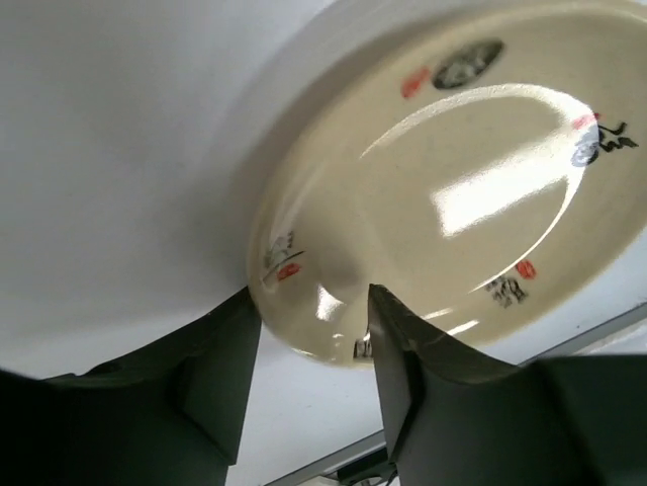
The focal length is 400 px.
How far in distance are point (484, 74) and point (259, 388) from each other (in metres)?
0.172

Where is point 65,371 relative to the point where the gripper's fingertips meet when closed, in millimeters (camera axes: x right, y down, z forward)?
(-95, 31, 1)

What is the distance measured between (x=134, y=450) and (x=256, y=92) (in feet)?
0.258

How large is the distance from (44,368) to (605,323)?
0.332 metres

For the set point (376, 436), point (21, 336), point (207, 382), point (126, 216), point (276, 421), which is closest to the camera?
point (207, 382)

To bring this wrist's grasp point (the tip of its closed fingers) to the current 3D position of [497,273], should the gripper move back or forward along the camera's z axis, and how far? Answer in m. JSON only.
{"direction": "forward", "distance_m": 0.021}

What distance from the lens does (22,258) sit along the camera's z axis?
11.1 centimetres

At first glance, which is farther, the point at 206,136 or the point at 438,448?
the point at 206,136

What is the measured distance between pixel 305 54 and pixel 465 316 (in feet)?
0.439

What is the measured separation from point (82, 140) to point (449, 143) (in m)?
0.097

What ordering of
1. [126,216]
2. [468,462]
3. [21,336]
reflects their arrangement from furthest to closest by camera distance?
[21,336], [126,216], [468,462]

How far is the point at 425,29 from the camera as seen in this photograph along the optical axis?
3.79 inches

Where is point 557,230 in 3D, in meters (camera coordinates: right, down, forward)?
(0.094, -0.007, 0.159)

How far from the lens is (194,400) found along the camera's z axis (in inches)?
3.13

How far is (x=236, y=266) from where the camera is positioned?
136 mm

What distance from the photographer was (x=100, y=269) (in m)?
0.121

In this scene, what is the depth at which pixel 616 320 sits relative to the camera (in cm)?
28.0

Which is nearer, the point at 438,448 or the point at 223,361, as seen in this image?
the point at 438,448

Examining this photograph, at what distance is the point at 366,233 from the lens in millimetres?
134

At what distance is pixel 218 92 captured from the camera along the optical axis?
9.4cm

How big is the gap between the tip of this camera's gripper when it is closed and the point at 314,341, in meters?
0.022

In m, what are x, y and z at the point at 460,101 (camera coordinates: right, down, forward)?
(0.037, -0.040, 0.107)

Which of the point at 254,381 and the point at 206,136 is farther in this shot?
the point at 254,381

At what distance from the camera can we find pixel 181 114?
9.5 cm

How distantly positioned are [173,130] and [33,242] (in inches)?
2.06

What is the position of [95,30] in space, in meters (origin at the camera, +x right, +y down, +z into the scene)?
(-0.046, -0.044, 0.078)

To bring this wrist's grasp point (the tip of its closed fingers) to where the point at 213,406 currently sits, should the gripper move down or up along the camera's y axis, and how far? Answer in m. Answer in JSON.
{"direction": "down", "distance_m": 0.021}
